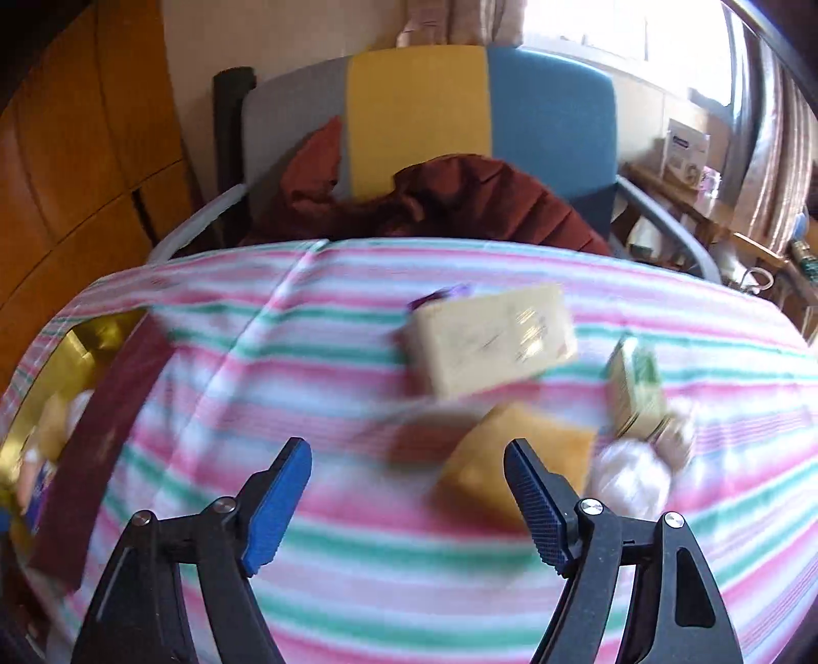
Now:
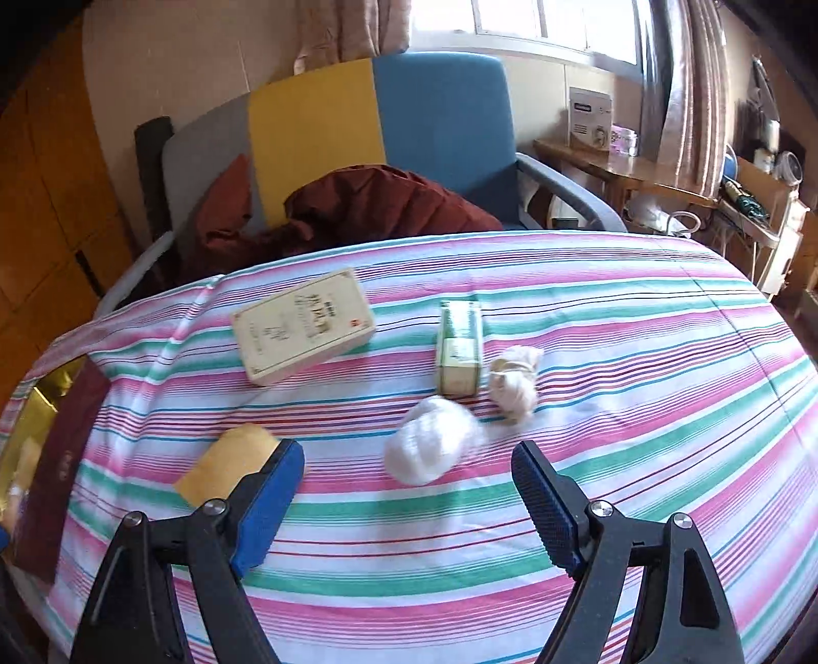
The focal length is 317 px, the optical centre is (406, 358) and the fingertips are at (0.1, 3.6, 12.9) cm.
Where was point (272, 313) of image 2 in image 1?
[477, 319]
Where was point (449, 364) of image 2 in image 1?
[644, 411]
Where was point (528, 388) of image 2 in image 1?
[692, 444]
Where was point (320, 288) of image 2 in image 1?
[531, 302]
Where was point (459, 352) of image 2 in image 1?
[649, 399]
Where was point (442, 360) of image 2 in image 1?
[638, 405]
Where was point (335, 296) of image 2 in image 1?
[546, 315]
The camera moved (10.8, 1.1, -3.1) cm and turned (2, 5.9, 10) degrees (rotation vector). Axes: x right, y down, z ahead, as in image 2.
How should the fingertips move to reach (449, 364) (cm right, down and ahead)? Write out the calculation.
Same point in image 1: (644, 411)
Lens distortion: too large to triangulate
Depth ≈ 19.7 cm
Right of the camera = (x - centre x) * depth / focal length = (449 - 406) * 19.7 / 317 = 2.7 cm
Down from the camera = (y - centre y) * depth / focal length = (364 - 358) * 19.7 / 317 = 0.4 cm
Offset = (right, down, depth) - fingertips = (2.7, 0.4, 19.7) - (0.1, 3.6, 12.9) = (2.6, -3.2, 6.8) cm
Between the fingers? no
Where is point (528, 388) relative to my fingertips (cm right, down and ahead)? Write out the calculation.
Same point in image 1: (692, 444)
Lens distortion: too large to triangulate
Depth ≈ 18.7 cm
Right of the camera ≈ 7.6 cm
Down from the camera ≈ 1.9 cm
Offset = (right, down, depth) - fingertips = (7.6, 1.9, 18.7) - (0.1, 3.6, 12.9) = (7.5, -1.7, 5.8) cm
Between the fingers? no
